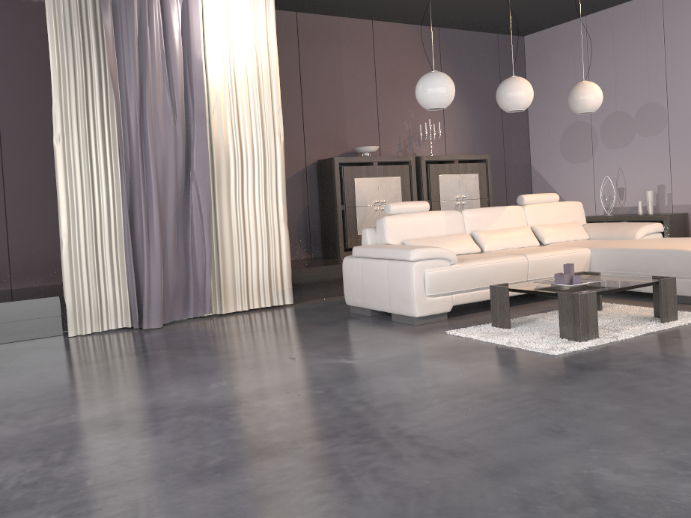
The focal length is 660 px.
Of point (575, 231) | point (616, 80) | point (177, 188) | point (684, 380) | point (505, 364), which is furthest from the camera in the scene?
point (616, 80)

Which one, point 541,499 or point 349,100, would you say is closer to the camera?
point 541,499

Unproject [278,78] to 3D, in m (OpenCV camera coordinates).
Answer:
(-0.59, -1.59, 5.75)

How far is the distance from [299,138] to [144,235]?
2.66m

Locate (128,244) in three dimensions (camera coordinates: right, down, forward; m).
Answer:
(-1.66, -0.11, 5.03)

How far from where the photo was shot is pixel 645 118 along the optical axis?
754 centimetres

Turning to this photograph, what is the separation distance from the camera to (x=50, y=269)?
19.4 feet

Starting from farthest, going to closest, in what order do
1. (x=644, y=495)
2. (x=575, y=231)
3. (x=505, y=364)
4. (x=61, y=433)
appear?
(x=575, y=231) > (x=505, y=364) > (x=61, y=433) > (x=644, y=495)

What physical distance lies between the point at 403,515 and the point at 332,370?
5.43ft

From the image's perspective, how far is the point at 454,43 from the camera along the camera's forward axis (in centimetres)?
827

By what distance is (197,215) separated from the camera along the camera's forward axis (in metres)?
5.30

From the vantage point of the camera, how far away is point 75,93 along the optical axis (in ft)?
16.0

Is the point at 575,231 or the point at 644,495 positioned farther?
the point at 575,231

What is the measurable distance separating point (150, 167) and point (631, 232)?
410 cm

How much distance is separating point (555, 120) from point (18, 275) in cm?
658

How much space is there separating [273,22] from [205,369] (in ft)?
11.0

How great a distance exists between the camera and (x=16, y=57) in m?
5.68

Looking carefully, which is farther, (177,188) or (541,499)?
(177,188)

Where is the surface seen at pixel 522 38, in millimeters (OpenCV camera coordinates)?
(2407, -2991, 8902)

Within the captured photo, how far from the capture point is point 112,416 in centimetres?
290

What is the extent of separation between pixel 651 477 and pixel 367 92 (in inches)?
244

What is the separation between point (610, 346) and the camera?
12.1 ft

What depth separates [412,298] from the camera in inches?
180
